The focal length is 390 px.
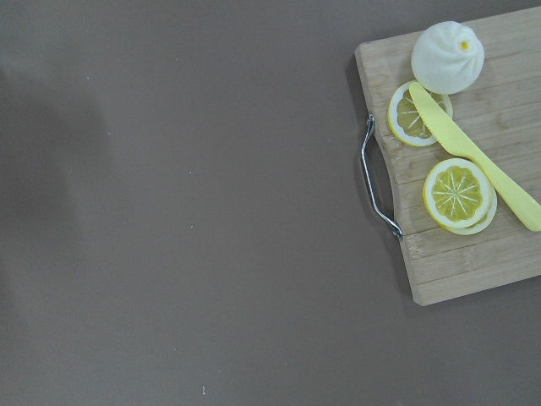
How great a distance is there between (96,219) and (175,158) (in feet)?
0.276

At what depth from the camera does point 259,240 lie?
1.126ft

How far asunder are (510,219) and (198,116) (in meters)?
0.287

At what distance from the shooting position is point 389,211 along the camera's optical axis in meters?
0.349

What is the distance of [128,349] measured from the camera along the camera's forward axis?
0.332 m

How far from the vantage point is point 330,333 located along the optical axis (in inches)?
13.55

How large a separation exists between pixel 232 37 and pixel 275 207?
0.513ft

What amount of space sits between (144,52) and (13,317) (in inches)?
9.84

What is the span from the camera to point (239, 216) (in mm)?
343

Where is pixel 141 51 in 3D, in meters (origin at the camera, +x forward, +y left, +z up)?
(0.343, 0.113, 0.135)

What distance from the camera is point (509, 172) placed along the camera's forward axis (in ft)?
1.167

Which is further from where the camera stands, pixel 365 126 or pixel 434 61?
pixel 365 126

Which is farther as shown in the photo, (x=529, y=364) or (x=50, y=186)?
(x=529, y=364)

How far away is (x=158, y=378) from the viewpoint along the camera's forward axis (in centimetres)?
33.3

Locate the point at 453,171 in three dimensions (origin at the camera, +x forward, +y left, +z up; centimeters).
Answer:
(33.2, -15.4, 2.9)

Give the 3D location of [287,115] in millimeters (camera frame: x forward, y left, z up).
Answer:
(350, -15, 80)

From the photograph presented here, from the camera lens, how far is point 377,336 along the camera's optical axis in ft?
1.138

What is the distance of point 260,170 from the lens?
13.65 inches

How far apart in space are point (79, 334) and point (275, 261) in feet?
0.576

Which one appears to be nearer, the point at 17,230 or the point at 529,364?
the point at 17,230

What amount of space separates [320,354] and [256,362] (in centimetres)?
5.6
